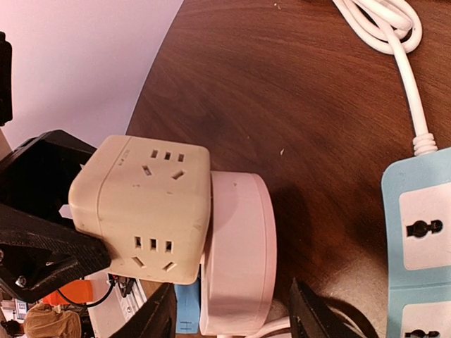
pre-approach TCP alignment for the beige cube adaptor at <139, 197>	0.03 meters left and 0.04 meters up
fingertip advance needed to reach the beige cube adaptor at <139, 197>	0.01 meters
